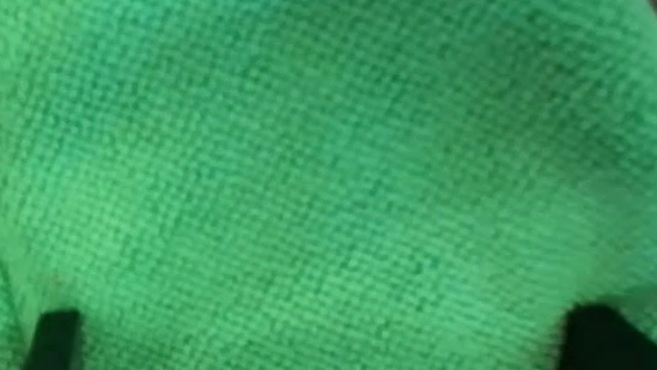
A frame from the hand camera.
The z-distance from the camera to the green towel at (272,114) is 14.8 cm.
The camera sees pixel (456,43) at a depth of 14.6 cm.
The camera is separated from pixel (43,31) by 13.8 cm.
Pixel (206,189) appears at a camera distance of 15.0 cm.
